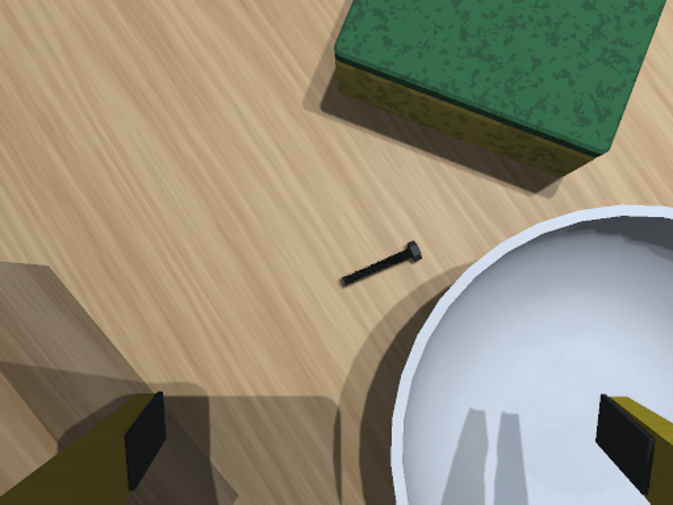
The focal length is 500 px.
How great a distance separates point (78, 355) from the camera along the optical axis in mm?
157

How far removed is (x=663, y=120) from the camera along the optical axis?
0.181 m

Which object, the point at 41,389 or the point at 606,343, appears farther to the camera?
the point at 606,343

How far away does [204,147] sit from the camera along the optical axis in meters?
0.186

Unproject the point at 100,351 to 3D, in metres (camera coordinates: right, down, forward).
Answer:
(-0.080, 0.034, 0.170)

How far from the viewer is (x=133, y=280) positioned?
7.23 inches

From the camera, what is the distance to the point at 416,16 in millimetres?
153

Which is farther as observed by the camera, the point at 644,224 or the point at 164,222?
the point at 164,222

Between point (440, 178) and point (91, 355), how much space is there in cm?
13.3

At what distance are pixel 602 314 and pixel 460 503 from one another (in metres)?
0.078

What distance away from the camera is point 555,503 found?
168 millimetres

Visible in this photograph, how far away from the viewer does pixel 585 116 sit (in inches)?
5.84

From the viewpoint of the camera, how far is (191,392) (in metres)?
0.180

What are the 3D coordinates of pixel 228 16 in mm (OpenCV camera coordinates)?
(-41, -89, 190)

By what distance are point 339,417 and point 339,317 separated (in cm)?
3.5

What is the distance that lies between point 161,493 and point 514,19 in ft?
0.563

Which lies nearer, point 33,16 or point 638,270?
point 638,270
